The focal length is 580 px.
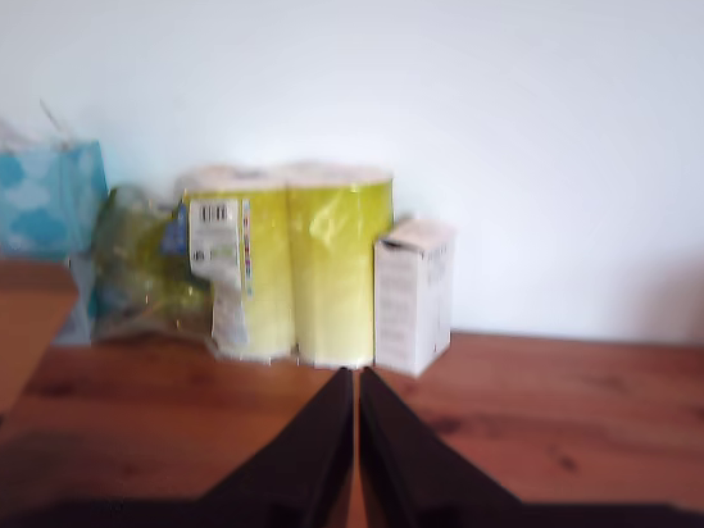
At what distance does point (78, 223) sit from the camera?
0.701 metres

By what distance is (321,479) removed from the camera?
0.083 meters

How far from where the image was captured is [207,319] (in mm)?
714

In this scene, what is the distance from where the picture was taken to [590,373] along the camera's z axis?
649 mm

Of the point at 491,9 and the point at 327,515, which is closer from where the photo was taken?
the point at 327,515

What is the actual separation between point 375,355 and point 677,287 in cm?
37.2

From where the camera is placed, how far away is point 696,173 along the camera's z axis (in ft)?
2.153

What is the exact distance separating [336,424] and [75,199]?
0.688 m

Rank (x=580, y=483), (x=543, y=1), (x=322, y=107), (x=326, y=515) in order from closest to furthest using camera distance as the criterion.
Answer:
(x=326, y=515)
(x=580, y=483)
(x=543, y=1)
(x=322, y=107)

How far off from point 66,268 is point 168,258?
23.9 centimetres

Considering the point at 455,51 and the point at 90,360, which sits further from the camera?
the point at 90,360

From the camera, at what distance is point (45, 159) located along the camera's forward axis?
66.4 centimetres

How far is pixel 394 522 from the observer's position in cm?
8.6

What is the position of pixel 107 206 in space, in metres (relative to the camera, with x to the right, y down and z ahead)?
(-0.316, -0.074, 0.748)

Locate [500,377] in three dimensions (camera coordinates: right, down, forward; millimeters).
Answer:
(164, 125, 643)

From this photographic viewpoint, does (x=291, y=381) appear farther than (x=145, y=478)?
Yes

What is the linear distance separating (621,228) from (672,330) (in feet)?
0.485

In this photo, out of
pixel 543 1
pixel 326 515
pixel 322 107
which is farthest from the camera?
pixel 322 107

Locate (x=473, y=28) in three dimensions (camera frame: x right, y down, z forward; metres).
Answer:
(0.134, -0.258, 0.640)

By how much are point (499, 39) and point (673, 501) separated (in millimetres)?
477

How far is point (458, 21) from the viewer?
63.9 cm

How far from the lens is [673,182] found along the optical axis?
2.175 feet

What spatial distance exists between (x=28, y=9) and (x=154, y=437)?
0.543 metres
